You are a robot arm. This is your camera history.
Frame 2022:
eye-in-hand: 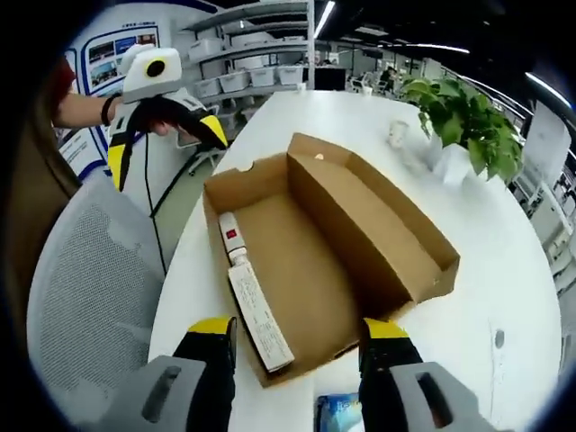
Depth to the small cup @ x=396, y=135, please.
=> 49.7 centimeters
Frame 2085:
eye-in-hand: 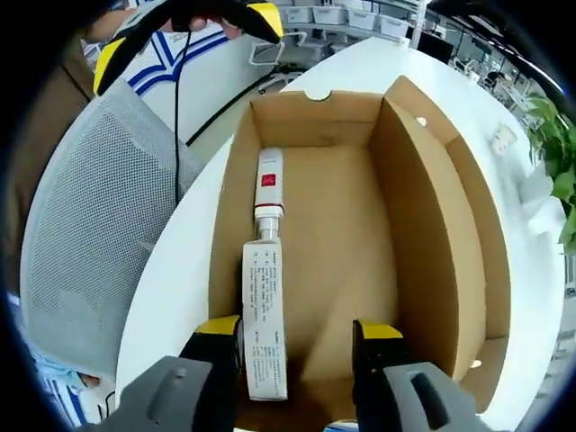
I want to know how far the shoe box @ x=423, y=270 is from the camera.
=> 13.1 centimeters
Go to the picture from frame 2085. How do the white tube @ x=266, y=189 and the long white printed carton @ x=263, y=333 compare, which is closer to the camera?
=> the long white printed carton
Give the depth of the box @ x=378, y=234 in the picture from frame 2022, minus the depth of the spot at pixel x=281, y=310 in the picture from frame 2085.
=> 9.8 centimeters
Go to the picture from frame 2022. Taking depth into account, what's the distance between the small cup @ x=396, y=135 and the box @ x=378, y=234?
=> 47.8 centimeters
